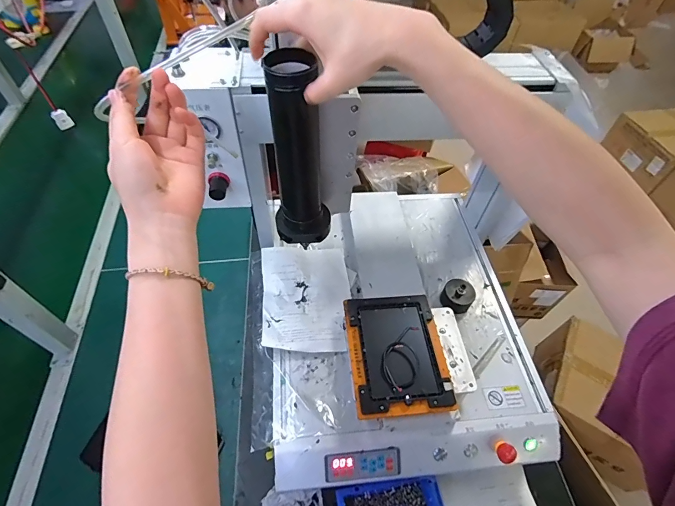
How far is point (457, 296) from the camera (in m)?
0.663
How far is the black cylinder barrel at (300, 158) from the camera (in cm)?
45.3
